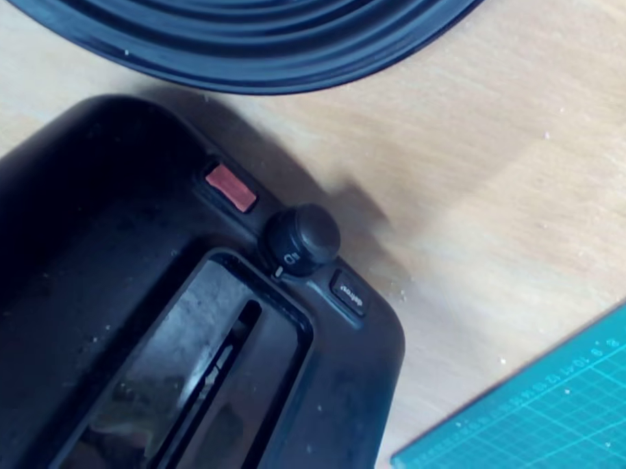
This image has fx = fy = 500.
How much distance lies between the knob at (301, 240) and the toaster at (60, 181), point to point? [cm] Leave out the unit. 10.8
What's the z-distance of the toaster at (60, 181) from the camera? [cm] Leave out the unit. 21.5
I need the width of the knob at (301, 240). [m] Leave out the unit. 0.040
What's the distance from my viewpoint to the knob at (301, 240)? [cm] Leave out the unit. 26.5
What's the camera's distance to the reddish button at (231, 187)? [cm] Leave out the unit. 26.7
